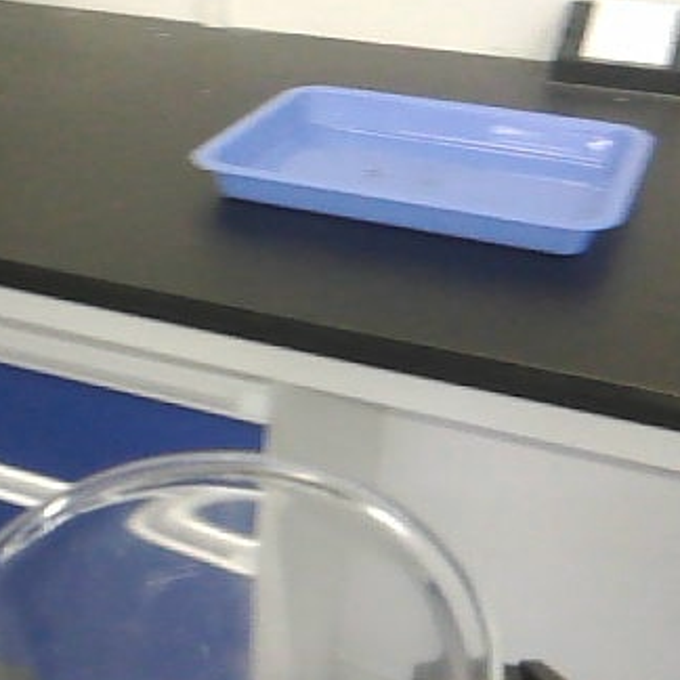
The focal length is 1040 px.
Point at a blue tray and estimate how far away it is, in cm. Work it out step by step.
Location: (532, 181)
Edges: (220, 133), (635, 196)
Apparent size = sqrt((635 - 220)^2 + (196 - 133)^2) = 420 px
Physical size ≈ 33.5 cm
Depth = focal length * physical size / apparent size = 1040 * 33.5 / 420 = 83.0 cm
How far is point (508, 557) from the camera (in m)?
1.162
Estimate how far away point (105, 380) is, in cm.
79.8
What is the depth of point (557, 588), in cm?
116.7
